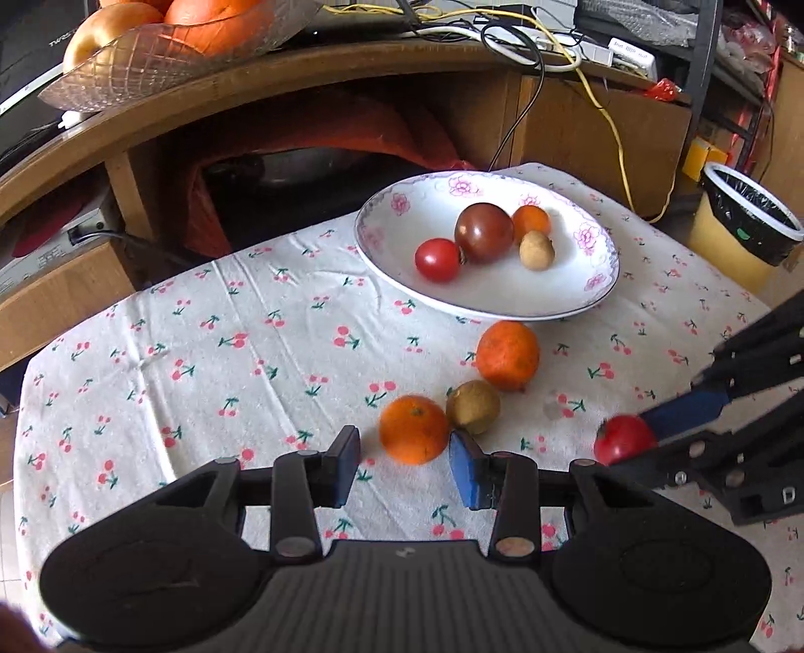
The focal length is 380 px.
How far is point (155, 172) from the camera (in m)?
0.253
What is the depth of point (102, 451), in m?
0.152
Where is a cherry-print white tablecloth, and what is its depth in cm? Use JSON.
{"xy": [201, 352], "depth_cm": 20.1}
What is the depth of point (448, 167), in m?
0.392
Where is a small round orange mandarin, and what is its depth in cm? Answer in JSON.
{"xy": [413, 428], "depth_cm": 15.1}
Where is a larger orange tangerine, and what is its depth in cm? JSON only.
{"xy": [508, 356], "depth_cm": 17.3}
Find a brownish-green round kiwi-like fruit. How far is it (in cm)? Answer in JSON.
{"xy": [473, 406], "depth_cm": 16.1}
